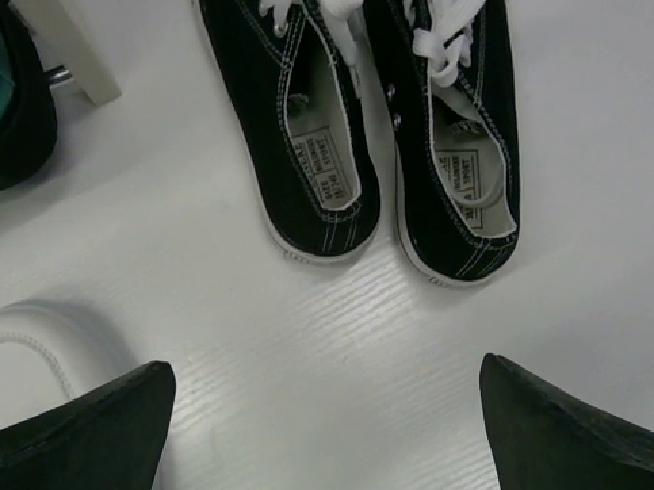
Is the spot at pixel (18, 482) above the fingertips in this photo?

no

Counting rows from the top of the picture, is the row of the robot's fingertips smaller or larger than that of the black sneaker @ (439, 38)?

larger

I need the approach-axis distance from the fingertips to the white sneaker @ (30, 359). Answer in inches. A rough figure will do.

2

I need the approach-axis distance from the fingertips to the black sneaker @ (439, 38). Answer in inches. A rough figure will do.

6

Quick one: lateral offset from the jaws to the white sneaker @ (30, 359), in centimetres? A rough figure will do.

14 to the left

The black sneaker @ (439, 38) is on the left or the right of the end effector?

right

